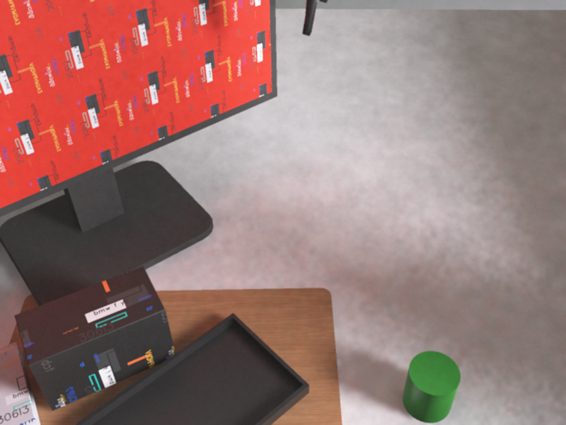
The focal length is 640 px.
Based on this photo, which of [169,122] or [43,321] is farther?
[169,122]

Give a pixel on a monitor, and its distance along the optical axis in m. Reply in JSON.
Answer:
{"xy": [110, 115], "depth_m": 0.678}

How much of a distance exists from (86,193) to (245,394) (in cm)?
29.7

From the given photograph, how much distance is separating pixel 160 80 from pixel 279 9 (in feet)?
1.844

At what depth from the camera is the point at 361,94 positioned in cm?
98.4

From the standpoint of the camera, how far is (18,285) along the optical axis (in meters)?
0.719

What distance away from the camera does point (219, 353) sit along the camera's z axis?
0.645 metres

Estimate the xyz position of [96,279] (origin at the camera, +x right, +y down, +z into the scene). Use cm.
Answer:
(-20.7, 7.4, 70.8)

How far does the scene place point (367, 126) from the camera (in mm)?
925

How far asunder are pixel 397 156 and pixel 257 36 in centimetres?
26.3

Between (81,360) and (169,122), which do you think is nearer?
(81,360)

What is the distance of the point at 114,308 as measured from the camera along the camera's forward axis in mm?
593

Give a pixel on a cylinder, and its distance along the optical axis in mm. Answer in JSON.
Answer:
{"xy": [431, 386], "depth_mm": 567}

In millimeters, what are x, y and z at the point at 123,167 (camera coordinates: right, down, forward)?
(-216, -61, 865)

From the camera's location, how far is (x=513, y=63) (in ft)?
3.425

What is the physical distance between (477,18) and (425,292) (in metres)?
0.659

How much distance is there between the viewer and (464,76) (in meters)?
1.018

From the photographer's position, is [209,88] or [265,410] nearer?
[265,410]

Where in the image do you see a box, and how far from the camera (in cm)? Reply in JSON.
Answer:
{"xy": [95, 337], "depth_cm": 57.0}

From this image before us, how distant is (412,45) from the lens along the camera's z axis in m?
1.088
